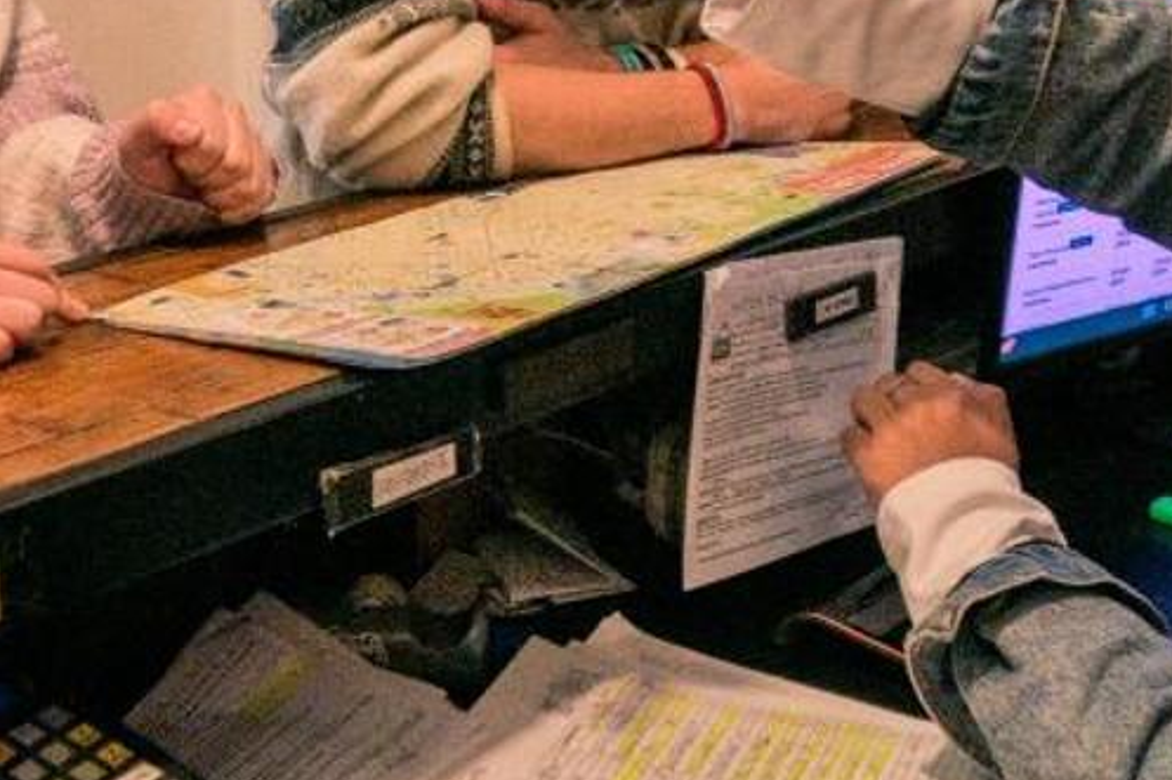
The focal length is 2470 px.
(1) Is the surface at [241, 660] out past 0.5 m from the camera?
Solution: Yes
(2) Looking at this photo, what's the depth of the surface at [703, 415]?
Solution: 1.27 m
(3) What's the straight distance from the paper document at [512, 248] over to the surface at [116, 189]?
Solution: 0.23 m
